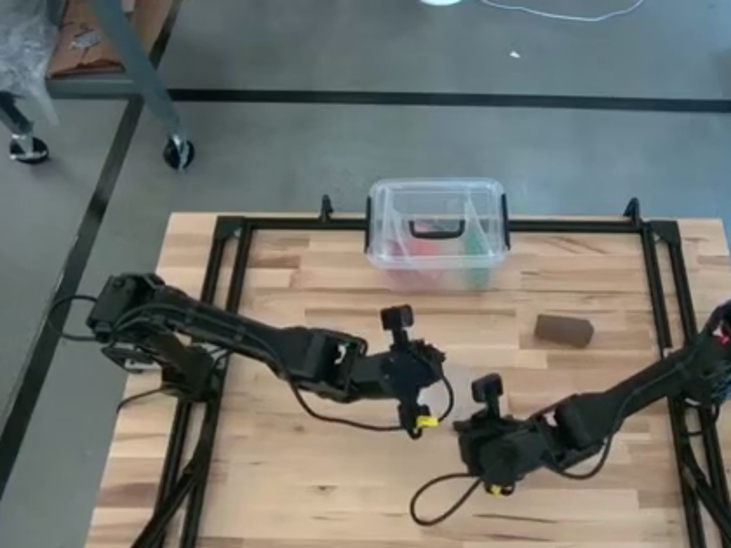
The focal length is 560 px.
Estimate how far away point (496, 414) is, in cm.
85.8
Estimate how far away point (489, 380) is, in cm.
84.4
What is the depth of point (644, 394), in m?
0.697
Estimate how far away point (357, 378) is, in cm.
70.7
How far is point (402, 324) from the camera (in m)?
0.806
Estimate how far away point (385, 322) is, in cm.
82.8
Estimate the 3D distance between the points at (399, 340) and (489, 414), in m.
0.185
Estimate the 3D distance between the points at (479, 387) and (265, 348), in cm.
31.9
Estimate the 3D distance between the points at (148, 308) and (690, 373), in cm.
64.9
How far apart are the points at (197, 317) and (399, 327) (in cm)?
27.3
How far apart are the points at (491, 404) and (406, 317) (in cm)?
18.7
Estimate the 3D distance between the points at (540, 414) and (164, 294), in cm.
49.9
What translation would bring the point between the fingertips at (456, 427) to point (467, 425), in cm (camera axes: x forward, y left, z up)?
-3.8, -1.6, 1.1
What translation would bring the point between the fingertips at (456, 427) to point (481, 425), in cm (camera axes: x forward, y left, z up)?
-7.3, -3.6, 1.8
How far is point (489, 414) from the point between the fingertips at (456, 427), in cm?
9.1
